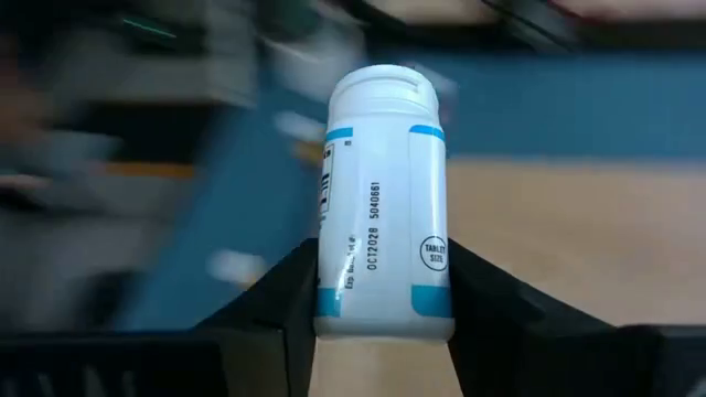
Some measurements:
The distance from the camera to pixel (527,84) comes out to 473 mm.
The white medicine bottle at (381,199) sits 93 mm from the camera.
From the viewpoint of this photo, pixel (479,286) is 75 mm away.
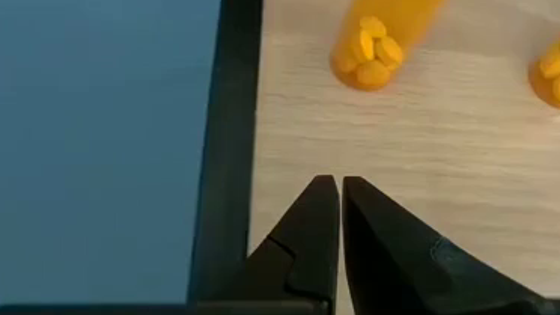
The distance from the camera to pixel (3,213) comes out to 269 mm.
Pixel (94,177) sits 283 mm from the camera.
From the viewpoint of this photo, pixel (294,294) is 61 mm away.
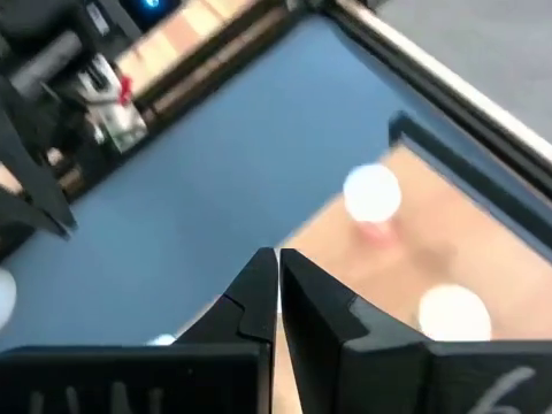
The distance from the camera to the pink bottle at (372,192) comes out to 189 mm.
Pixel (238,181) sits 454 mm from the camera.
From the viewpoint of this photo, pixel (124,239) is 469 mm away.
